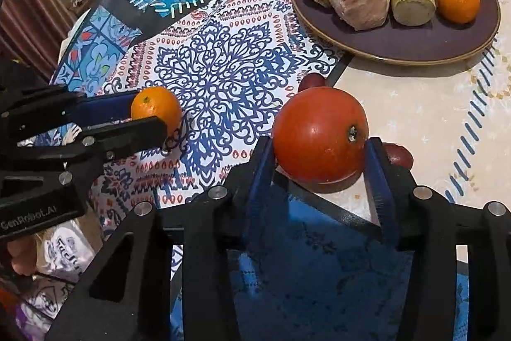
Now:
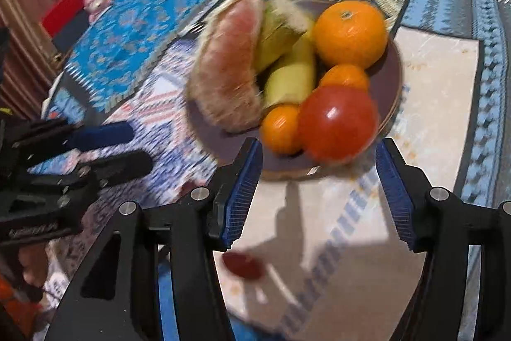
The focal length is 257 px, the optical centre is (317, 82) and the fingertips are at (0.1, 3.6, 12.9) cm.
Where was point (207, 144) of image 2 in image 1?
[331, 37]
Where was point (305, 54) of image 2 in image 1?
out of view
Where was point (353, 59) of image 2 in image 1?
out of view
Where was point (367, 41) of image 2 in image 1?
out of view
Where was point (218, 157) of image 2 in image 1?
[347, 49]
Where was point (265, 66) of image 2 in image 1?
out of view
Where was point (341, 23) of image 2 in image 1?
out of view
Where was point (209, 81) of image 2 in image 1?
out of view
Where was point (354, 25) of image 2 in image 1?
out of view
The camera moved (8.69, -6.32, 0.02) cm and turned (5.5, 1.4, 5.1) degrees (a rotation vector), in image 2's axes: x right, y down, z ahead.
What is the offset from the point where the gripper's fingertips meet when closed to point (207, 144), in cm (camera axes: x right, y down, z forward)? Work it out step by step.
Match in image 1: (331, 37)
Lens distortion: too large to triangulate
Estimated depth ≈ 17.9 cm
Right of the camera ≈ -8.4 cm
Down from the camera ≈ 4.8 cm
From the fingertips = (right, down, depth) - fingertips = (-8.4, 4.8, 17.9) - (0.1, 3.6, 12.9) = (-8.5, 1.2, 5.0) cm
Between the fingers? no
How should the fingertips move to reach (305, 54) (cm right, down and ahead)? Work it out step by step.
Match in image 1: out of view, so can't triangulate
Estimated depth ≈ 20.4 cm
Right of the camera = (x - centre x) * depth / focal length = (305 - 317) * 20.4 / 257 = -1.0 cm
Down from the camera = (y - centre y) * depth / focal length = (54 - 82) * 20.4 / 257 = -2.2 cm
From the fingertips = (right, down, depth) - fingertips = (-1.0, -2.2, 20.4) - (0.1, 3.6, 12.9) = (-1.1, -5.8, 7.5) cm
Between the fingers? no
